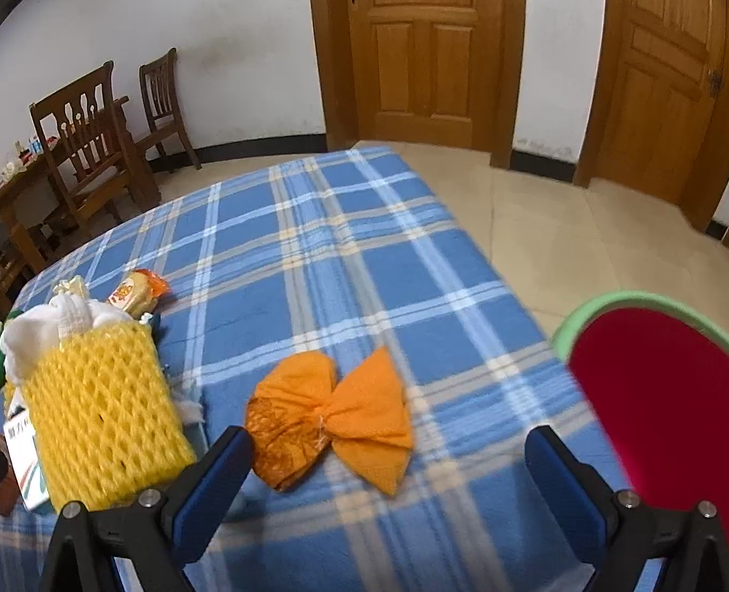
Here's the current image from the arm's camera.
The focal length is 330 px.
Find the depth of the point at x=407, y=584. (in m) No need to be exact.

~0.1 m.

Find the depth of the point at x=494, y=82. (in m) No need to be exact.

~1.3 m.

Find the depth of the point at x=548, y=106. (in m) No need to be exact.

~1.3 m.

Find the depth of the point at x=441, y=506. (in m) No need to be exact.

~0.1 m.

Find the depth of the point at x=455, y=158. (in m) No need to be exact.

~1.7 m.

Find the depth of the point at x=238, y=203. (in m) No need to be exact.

~0.3 m.

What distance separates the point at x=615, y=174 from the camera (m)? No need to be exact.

~1.6 m.

